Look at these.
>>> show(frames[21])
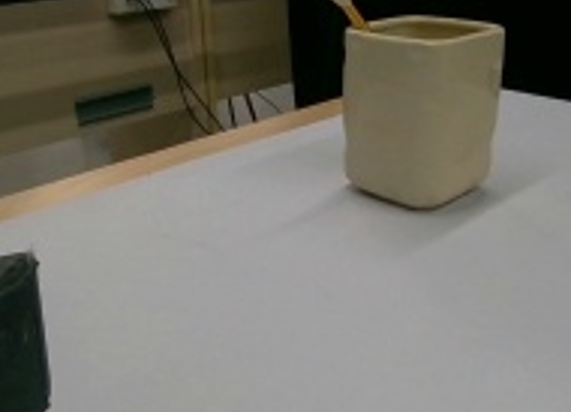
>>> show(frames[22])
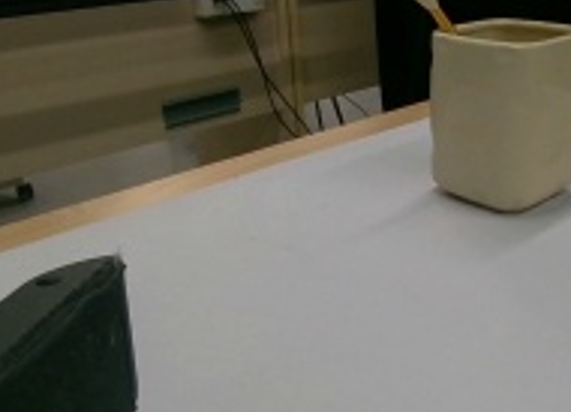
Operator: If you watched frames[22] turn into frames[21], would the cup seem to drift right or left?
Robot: left
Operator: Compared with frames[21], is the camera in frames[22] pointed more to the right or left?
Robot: left
